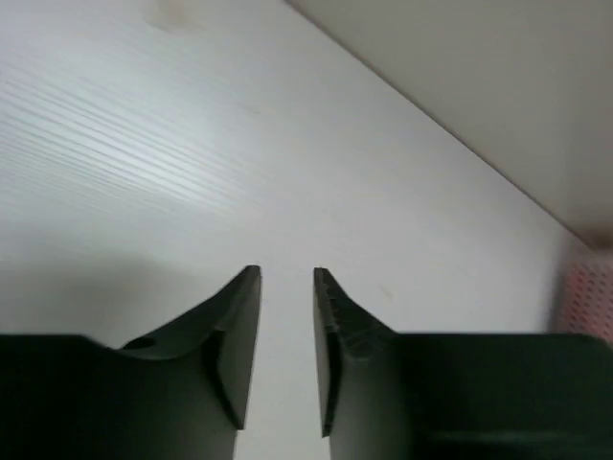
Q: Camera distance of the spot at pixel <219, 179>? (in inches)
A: 9.6 inches, roughly.
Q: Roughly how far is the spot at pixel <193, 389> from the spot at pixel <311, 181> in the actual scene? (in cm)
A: I'd say 23.5 centimetres.
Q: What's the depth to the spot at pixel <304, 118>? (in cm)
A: Around 27.6 centimetres.
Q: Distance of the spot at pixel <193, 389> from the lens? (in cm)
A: 6.1 centimetres, roughly.
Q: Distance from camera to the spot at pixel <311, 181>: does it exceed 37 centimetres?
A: No
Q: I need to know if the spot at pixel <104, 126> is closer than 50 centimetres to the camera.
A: Yes
